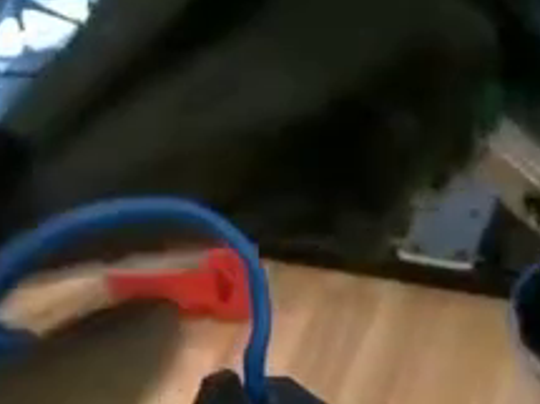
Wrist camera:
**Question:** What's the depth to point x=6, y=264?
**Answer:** 0.105 m or so.

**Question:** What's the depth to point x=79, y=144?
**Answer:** 0.113 m or so.

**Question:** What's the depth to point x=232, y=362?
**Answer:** 0.537 m or so.

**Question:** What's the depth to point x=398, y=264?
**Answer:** 0.597 m or so.

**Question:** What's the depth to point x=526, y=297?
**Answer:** 0.158 m or so.

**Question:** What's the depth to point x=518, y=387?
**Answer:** 0.508 m or so.

